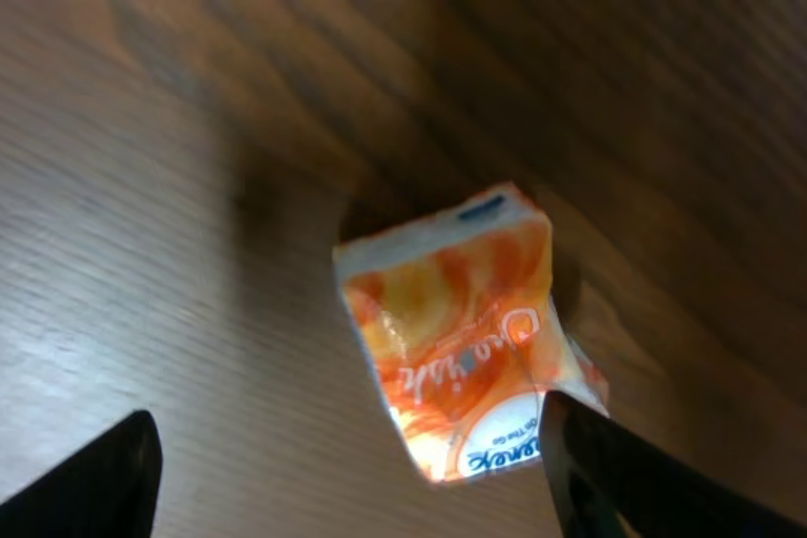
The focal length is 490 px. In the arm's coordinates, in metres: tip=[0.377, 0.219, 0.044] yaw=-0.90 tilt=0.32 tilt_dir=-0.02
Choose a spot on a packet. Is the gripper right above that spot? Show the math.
Packet: at (446, 278)
Spot straight below the gripper: (299, 349)
Offset right in the picture ≈ 0.032 m
Offset up in the picture ≈ 0.027 m
Picture right, in the arm's axes = (cos(yaw), sin(yaw)) = (cos(-0.90), sin(-0.90)) = (0.622, -0.783)
Picture up, in the arm's axes = (-sin(yaw), cos(yaw)) = (0.783, 0.622)
Move = offset right * picture right + offset up * picture up = 0.032 * (0.622, -0.783) + 0.027 * (0.783, 0.622) = (0.041, -0.008) m
Target = tip + move = (0.377, 0.219) + (0.041, -0.008) = (0.418, 0.211) m
Distance to move = sqrt(0.041^2 + (-0.008)^2) = 0.042 m
Lined up (within 0.02 m)? 0.042 >= 0.02, so no
